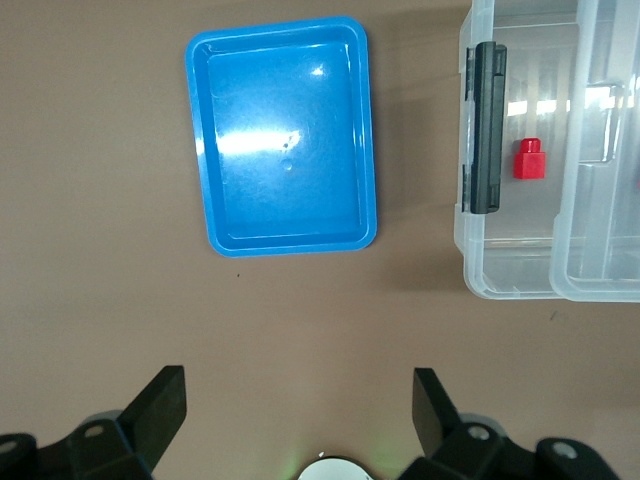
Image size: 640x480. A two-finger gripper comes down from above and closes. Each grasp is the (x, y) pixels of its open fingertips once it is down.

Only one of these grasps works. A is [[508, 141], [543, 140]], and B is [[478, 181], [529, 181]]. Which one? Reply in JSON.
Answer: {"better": "A", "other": "finger_hits_object"}

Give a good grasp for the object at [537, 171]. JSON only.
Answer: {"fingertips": [[523, 181], [525, 135]]}

